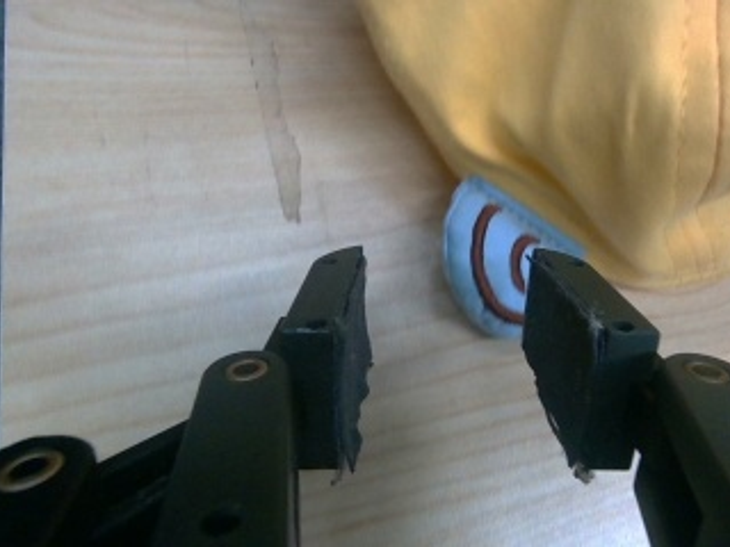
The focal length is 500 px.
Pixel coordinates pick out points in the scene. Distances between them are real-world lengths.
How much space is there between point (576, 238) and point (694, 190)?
0.033 m

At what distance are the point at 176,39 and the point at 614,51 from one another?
0.143 meters

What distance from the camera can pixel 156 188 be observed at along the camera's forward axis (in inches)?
6.07

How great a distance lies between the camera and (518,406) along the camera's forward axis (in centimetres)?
13.4

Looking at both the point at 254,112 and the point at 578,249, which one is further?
the point at 254,112

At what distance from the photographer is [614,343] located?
0.070m

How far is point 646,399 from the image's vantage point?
2.75 inches

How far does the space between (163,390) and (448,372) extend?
76 millimetres

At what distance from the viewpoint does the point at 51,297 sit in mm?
141

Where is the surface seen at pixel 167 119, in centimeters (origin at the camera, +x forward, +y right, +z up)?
(16.3, -6.3, 4.9)

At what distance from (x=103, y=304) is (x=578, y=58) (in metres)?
0.136

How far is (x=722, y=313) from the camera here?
0.479 feet

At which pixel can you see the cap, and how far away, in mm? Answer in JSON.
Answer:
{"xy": [649, 126], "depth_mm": 99}

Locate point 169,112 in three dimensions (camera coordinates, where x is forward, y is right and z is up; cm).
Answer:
(16.4, -6.2, 5.2)

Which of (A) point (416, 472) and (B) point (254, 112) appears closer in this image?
(A) point (416, 472)

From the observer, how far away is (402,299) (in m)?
0.144

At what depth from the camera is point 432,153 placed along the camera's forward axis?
0.163 metres

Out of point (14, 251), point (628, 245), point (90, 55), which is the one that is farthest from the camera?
point (90, 55)
